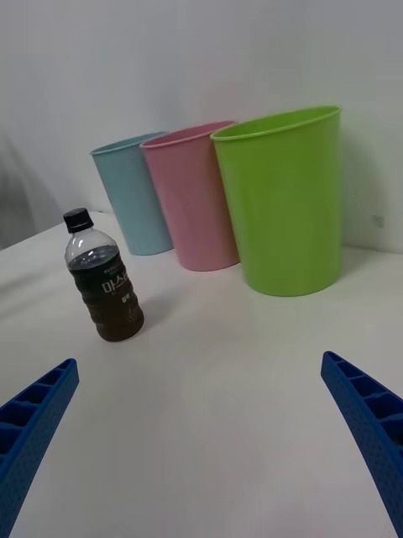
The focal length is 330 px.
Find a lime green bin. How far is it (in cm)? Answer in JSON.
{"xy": [285, 202], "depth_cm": 39.6}
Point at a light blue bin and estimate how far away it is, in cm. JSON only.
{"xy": [133, 195], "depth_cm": 63.3}
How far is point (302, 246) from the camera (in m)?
0.423
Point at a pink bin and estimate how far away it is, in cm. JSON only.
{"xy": [195, 197], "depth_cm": 51.4}
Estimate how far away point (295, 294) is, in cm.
45.6
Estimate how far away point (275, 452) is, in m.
0.275
